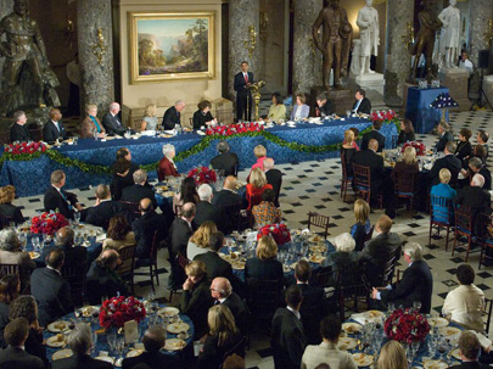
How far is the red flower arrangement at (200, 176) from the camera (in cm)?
1036.7
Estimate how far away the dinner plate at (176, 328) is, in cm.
677.0
